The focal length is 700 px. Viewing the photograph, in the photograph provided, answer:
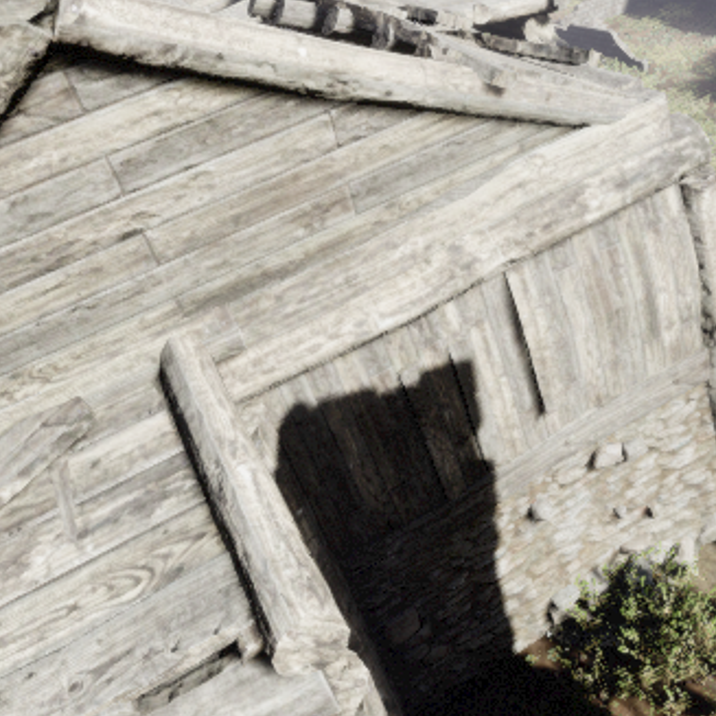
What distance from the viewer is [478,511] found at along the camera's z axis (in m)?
7.32

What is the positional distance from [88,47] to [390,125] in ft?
7.19

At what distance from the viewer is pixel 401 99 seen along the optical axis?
4720 millimetres

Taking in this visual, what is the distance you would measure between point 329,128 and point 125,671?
3.44 m

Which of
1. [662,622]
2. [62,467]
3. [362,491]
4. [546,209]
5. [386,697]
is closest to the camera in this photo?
[62,467]

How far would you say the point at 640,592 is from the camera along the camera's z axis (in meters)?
8.64

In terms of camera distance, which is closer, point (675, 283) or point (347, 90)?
point (347, 90)

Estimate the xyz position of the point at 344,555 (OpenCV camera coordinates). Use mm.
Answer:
(-142, 1766, 6951)

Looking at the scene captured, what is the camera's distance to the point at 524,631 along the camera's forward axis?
868 centimetres

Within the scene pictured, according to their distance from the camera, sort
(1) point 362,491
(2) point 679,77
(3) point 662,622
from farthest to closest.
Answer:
(2) point 679,77
(3) point 662,622
(1) point 362,491

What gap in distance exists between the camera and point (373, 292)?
18.4 feet

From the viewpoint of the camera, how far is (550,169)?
5.71m

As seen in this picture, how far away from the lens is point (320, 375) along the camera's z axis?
5877 millimetres

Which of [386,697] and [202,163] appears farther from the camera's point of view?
[386,697]

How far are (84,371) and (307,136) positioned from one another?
91.3 inches

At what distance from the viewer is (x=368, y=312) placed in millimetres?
5605

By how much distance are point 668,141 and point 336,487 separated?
423cm

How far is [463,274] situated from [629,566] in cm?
491

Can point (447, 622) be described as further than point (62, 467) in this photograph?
Yes

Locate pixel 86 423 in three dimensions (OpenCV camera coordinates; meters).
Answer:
(-1.80, 0.40, 4.69)

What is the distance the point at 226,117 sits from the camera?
4.35 meters

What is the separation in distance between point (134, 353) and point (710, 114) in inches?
629

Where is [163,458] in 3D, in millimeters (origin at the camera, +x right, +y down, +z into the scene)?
(-1284, 623, 4705)
